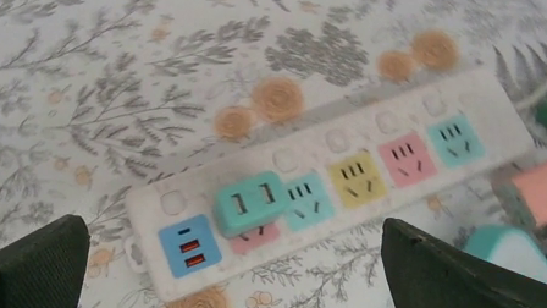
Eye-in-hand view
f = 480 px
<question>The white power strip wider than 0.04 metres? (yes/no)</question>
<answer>yes</answer>
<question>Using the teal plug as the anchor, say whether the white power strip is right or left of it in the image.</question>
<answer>right</answer>
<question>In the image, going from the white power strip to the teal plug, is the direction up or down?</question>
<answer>down</answer>
